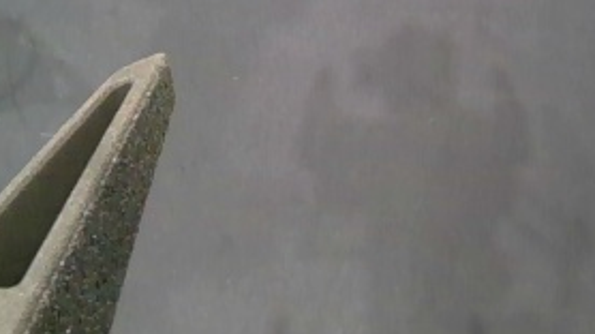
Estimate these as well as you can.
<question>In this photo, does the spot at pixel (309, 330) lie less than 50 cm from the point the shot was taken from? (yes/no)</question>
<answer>Yes.</answer>
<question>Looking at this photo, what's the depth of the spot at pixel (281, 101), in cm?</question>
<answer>I'd estimate 40.7 cm.</answer>
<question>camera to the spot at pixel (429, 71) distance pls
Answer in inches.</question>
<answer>Close to 16.0 in.</answer>
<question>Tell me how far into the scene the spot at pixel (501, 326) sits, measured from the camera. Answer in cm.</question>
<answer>Roughly 36.8 cm from the viewpoint.</answer>
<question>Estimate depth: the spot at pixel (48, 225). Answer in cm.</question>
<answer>About 9.7 cm.</answer>
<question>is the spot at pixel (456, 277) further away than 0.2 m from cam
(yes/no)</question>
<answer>Yes.</answer>
